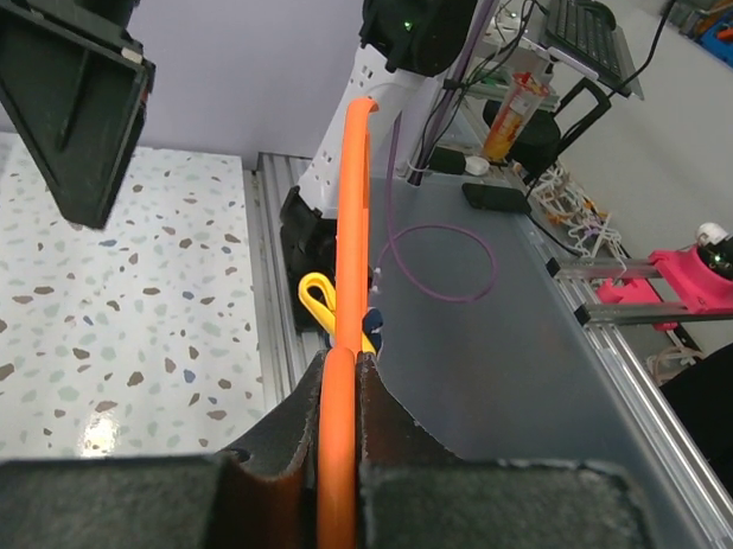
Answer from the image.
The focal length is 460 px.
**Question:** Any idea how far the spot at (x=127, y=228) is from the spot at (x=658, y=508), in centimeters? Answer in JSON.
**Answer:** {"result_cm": 82.8}

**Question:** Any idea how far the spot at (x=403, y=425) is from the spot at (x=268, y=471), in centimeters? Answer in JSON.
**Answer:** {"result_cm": 3.2}

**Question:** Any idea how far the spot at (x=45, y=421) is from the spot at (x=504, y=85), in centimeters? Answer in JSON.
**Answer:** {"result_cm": 140.6}

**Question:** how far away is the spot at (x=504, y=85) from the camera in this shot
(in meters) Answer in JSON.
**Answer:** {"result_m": 1.410}

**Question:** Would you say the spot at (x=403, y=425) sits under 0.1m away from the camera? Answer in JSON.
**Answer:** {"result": true}

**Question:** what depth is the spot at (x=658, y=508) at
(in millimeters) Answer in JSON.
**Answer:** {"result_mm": 598}

